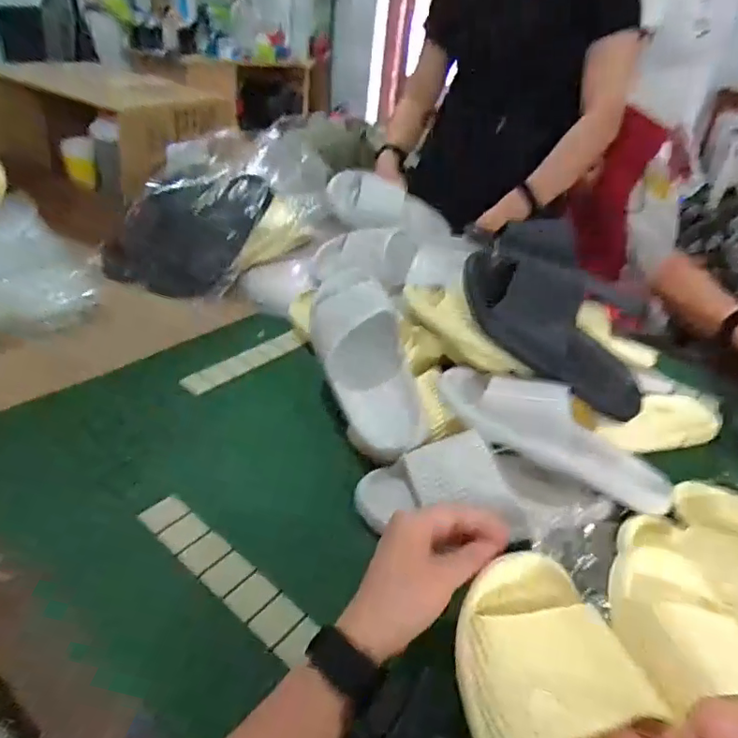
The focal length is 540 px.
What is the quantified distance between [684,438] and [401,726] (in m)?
0.54

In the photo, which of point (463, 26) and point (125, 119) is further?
point (463, 26)

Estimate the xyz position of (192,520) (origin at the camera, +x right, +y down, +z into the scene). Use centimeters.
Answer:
(-16.5, 14.1, 50.7)

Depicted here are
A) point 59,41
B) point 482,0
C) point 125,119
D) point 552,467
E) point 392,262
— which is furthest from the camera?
point 59,41

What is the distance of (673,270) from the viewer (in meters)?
0.94

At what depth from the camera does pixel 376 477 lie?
0.57 meters

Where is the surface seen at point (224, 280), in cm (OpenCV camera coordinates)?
(-23.2, -14.2, 87.3)

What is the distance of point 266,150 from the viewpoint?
3.261 ft

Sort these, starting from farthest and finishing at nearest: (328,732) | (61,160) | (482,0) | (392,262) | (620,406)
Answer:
(61,160) > (482,0) > (392,262) > (620,406) > (328,732)

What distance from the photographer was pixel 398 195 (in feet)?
3.18

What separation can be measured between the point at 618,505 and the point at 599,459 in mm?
50

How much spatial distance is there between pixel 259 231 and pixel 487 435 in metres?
0.56

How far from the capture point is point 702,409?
2.420 feet

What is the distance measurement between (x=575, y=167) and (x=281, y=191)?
21.57 inches

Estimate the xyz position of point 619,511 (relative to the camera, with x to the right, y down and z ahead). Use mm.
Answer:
(261, 149, 567)

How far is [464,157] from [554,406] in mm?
798

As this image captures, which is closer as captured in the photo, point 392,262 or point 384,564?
point 384,564

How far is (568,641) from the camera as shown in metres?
0.34

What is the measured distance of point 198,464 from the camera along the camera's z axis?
0.67m

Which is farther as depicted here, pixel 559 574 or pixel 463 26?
pixel 463 26

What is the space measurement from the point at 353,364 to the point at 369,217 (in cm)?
44.9

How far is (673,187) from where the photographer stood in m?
1.88

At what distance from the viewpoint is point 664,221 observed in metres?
1.93
